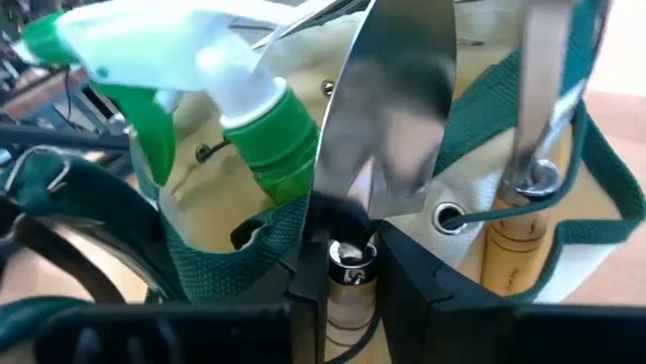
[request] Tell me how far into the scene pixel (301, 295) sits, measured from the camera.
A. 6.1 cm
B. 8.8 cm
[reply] A
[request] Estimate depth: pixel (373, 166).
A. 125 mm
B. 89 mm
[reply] B
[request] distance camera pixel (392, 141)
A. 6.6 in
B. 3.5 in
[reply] B
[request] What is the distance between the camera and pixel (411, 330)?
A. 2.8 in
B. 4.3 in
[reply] A
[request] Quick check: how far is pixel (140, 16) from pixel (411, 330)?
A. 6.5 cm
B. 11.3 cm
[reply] B
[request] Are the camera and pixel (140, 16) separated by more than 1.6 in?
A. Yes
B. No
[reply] A
